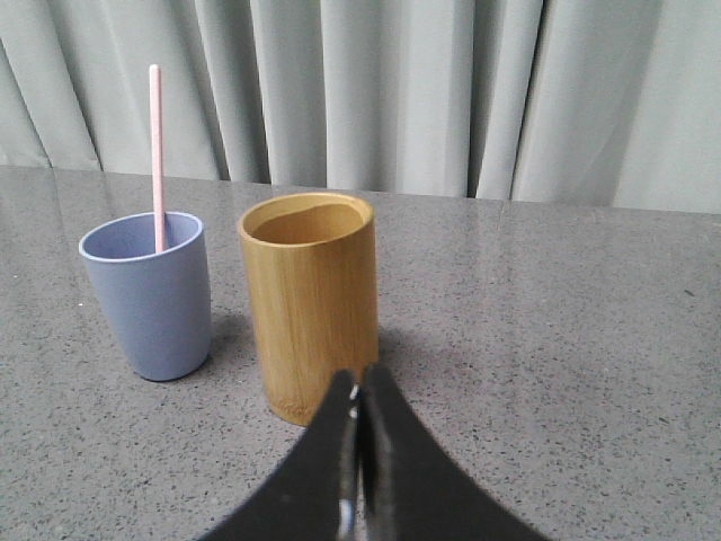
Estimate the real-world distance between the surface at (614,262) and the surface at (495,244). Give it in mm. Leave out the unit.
112
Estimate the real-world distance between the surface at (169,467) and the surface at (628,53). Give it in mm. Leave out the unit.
595
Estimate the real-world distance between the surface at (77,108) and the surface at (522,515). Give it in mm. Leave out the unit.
799
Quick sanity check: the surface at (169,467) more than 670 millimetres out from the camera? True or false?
False
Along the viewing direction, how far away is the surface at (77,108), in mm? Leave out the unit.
813
